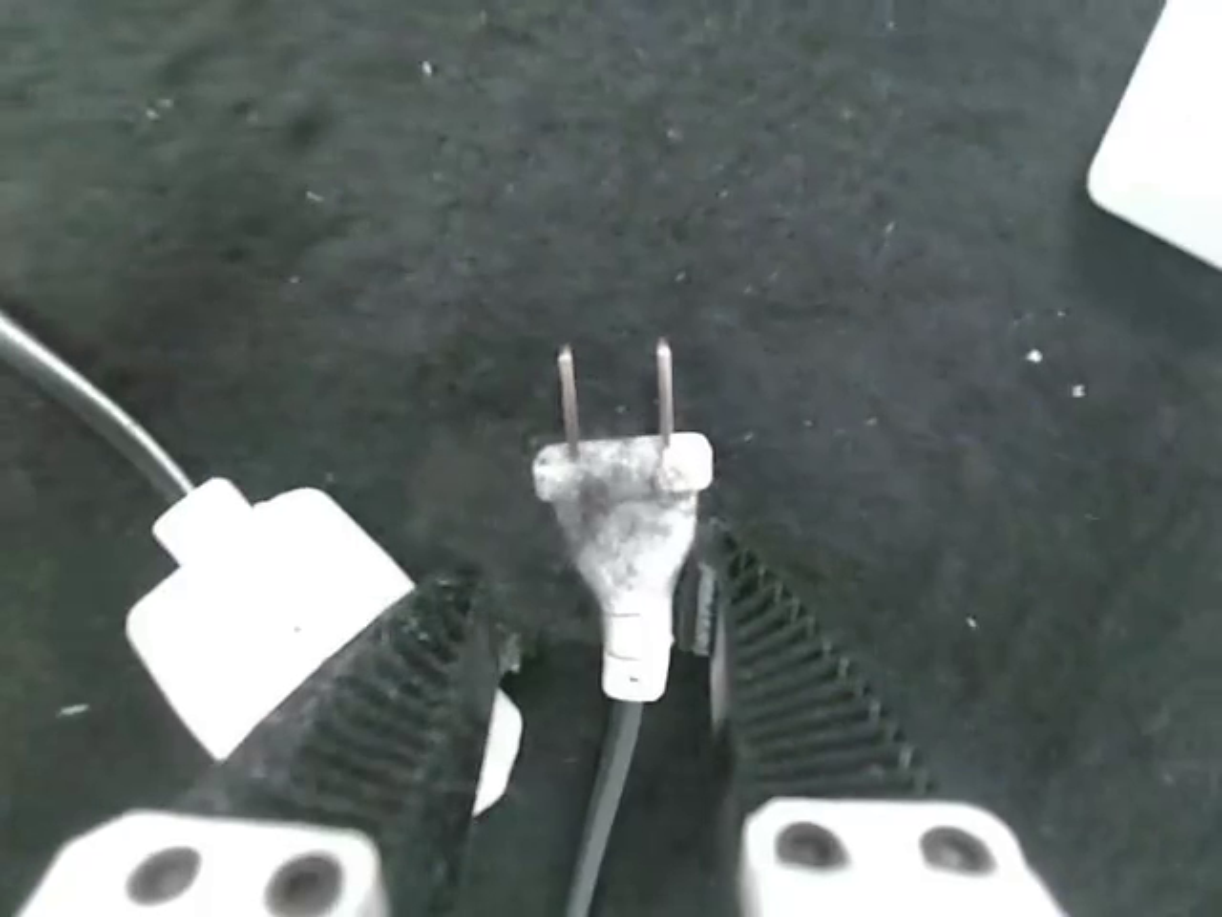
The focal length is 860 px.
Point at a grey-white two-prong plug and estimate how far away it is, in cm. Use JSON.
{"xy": [621, 495], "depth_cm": 12.0}
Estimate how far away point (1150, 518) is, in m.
0.134
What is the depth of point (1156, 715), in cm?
14.0
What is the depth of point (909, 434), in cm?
12.9
